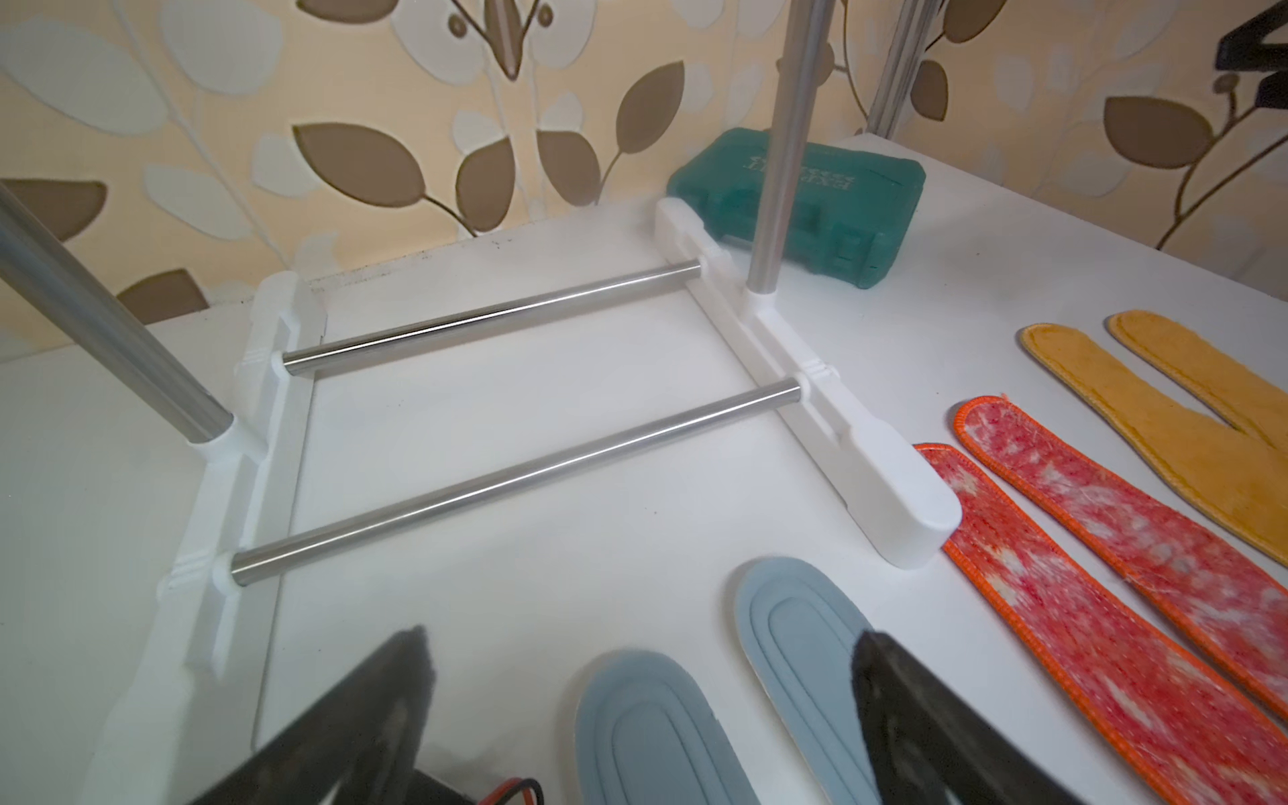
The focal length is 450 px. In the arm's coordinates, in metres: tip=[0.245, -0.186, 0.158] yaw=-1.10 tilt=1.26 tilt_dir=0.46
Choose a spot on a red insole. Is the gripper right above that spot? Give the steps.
Red insole: pixel (1156, 557)
Going straight down, the gripper lands at: (642, 776)
Offset right in the picture ≈ 0.296 m
Offset up in the picture ≈ 0.090 m
Picture right, in the arm's axes = (cos(yaw), sin(yaw)) = (cos(-1.10), sin(-1.10)) = (0.454, -0.891)
Picture up, in the arm's axes = (-sin(yaw), cos(yaw)) = (0.891, 0.454)
Move = offset right × picture right + offset up × picture up = 0.296 × (0.454, -0.891) + 0.090 × (0.891, 0.454) = (0.215, -0.223) m
Target = tip + move = (0.245, -0.186) + (0.215, -0.223) = (0.460, -0.409) m
Distance to move = √(0.215² + (-0.223)²) = 0.310 m
Lined up (within 0.02 m)? 0.310 ≥ 0.02, so no
